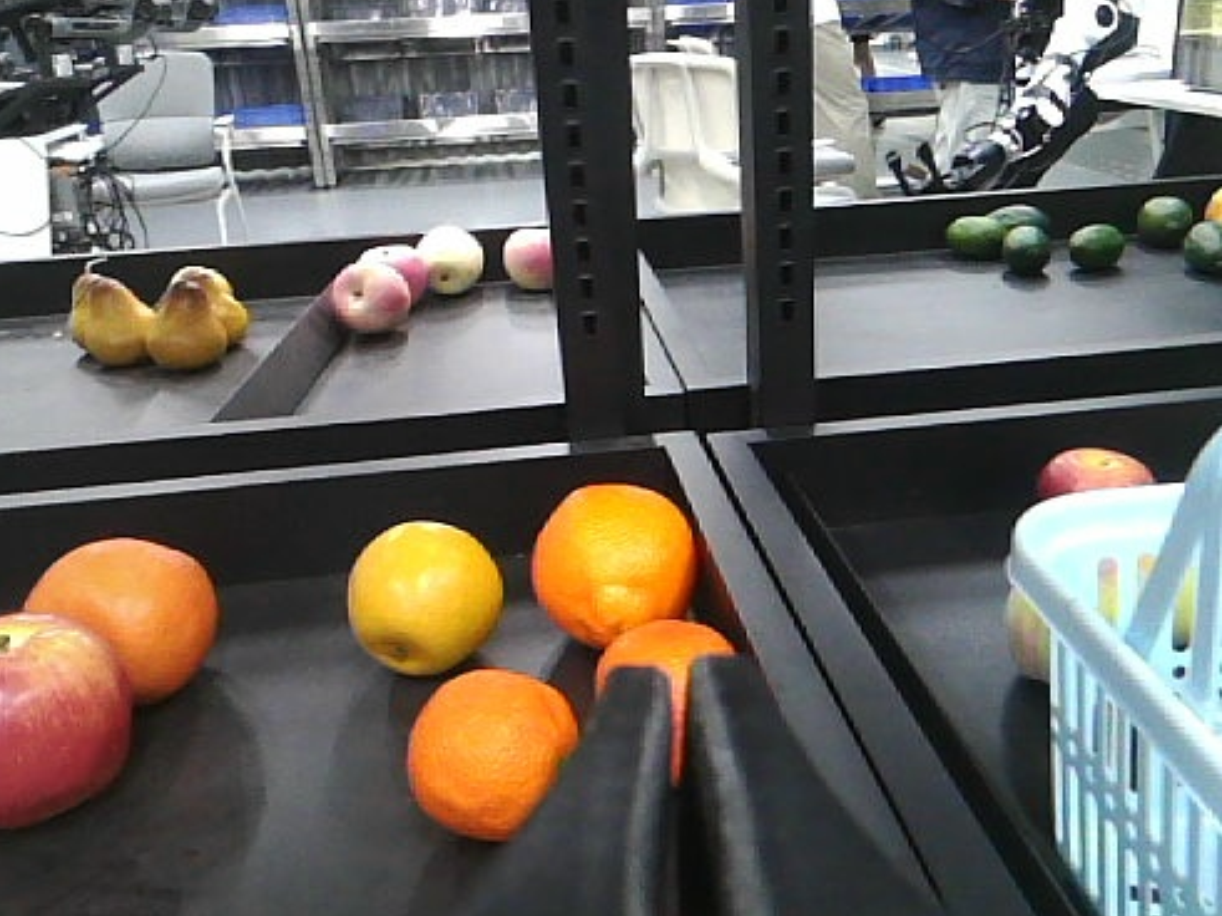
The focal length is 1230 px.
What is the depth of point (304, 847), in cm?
56.0
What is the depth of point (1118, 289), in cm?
141.4
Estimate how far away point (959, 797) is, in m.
0.465
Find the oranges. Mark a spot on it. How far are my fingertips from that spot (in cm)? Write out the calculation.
Where the fingertips would meet: pixel (677, 746), depth ~ 12.0 cm
Oranges: pixel (489, 750), depth ~ 52.6 cm
Forward = object depth - fingertip depth = 52.6 - 12.0 = 40.6 cm
Right of the fingertips ~ -7.9 cm
Down from the fingertips ~ 10.3 cm
Total distance = sqrt(forward**2 + right**2 + down**2) = sqrt(40.6**2 + (-7.9)**2 + 10.3**2) = 42.6 cm
